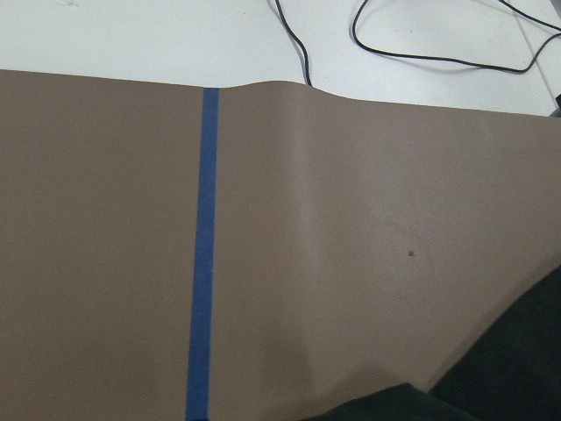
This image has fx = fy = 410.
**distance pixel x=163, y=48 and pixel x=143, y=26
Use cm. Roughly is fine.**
Around 4cm.

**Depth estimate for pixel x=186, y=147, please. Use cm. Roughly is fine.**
Around 25cm.

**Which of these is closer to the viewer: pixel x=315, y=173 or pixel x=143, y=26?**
Pixel x=315, y=173.

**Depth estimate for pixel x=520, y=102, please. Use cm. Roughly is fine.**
Around 48cm.

